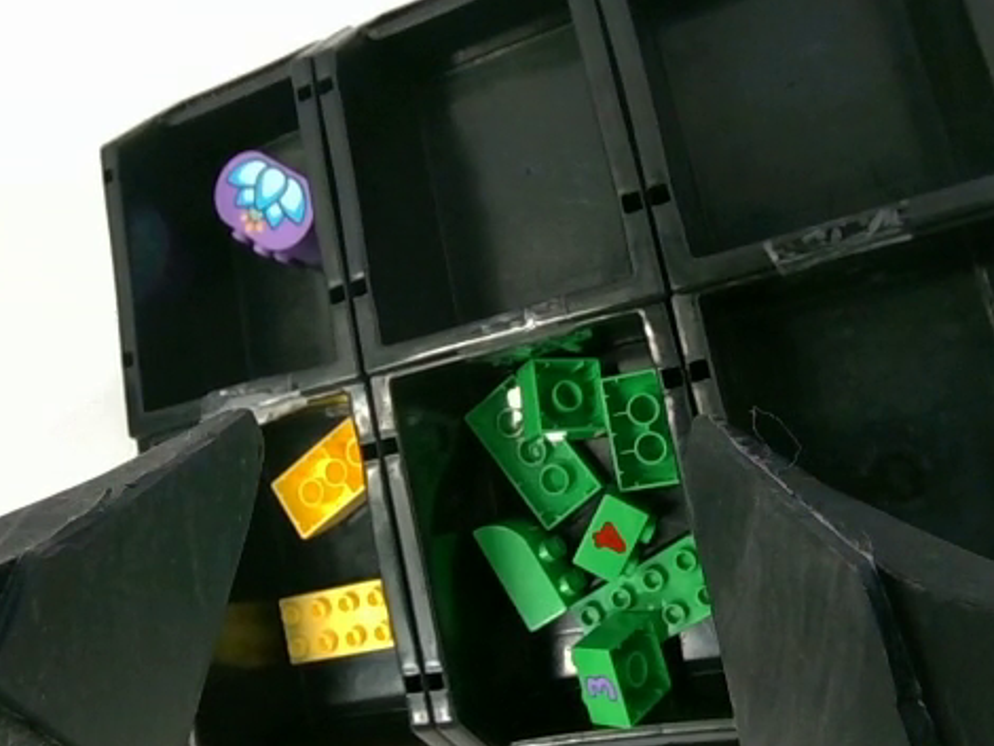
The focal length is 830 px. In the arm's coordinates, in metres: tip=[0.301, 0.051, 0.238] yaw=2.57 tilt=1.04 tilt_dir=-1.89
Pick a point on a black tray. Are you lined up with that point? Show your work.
Black tray: at (652, 284)
Where the gripper would land if lowered straight down: (693, 427)
Gap right in the picture: about 0.002 m
Gap up in the picture: about 0.049 m
Picture right, in the arm's axes = (cos(yaw), sin(yaw)) = (cos(2.57), sin(2.57)) = (-0.841, 0.541)
Picture up, in the arm's axes = (-sin(yaw), cos(yaw)) = (-0.541, -0.841)
Move = gap right * picture right + gap up * picture up = 0.002 * (-0.841, 0.541) + 0.049 * (-0.541, -0.841) = (-0.028, -0.040) m
Target = tip + move = (0.301, 0.051) + (-0.028, -0.040) = (0.273, 0.011) m
Length of the move = sqrt((-0.028)^2 + (-0.040)^2) = 0.049 m
Lined up (within 0.02 m)? 0.049 >= 0.02, so no
